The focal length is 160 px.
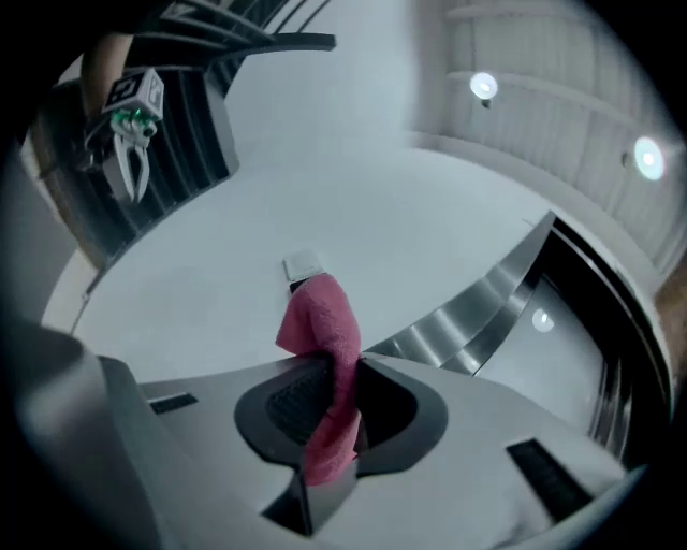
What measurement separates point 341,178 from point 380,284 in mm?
749

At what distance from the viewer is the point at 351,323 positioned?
0.10 metres

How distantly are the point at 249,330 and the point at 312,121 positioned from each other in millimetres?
2649

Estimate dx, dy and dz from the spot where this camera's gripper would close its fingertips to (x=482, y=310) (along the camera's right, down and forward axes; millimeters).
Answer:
(257, 25, 127)

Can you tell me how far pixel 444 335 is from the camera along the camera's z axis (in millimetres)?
211

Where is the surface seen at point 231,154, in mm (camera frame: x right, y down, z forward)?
(-1349, -1358, 1437)

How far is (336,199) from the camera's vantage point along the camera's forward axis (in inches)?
25.87

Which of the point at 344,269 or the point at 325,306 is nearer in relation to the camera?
the point at 325,306

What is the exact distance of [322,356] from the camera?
9.2cm

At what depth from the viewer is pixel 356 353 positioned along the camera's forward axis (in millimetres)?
94

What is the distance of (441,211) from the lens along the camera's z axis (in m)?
0.58

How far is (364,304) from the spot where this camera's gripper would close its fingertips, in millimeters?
203

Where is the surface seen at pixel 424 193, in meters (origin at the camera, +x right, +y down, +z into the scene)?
(0.390, -0.362, 0.698)

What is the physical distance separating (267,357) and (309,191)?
0.73 m

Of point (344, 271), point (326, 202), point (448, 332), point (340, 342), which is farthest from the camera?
point (326, 202)

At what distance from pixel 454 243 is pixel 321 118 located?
8.210 feet

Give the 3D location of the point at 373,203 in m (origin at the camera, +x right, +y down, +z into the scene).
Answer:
(0.115, -0.261, 0.619)

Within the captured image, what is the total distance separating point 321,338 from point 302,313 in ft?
0.07

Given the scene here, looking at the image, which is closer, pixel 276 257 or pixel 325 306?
pixel 325 306

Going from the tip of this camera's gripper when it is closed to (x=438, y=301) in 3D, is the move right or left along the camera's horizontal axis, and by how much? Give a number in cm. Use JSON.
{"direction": "right", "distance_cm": 19.9}

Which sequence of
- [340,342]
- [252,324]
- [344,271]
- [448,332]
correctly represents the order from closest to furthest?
1. [340,342]
2. [448,332]
3. [252,324]
4. [344,271]

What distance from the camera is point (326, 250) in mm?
422

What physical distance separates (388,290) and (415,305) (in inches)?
2.51

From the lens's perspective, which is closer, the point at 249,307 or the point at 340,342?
the point at 340,342

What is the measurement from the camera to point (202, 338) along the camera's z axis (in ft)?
0.81

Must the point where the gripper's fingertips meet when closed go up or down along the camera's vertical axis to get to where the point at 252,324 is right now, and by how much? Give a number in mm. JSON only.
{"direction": "down", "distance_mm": 56}

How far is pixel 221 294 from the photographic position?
32.5cm
